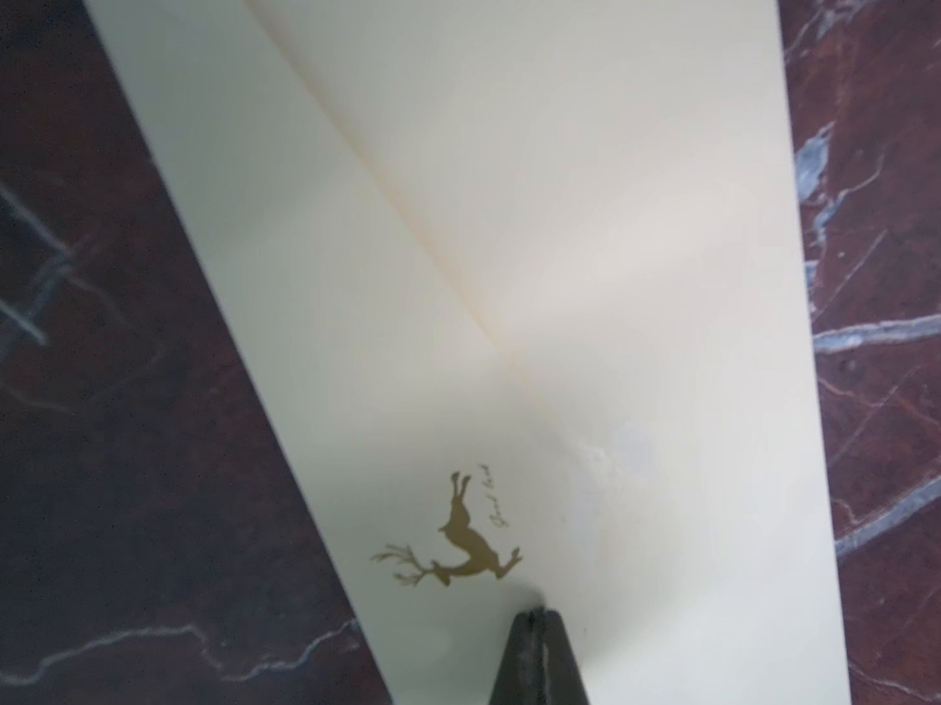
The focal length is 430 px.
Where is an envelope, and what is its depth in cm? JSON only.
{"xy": [482, 196], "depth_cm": 7.9}
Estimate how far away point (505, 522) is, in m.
0.093
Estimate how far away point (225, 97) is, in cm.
7.1
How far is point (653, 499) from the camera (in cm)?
9.7
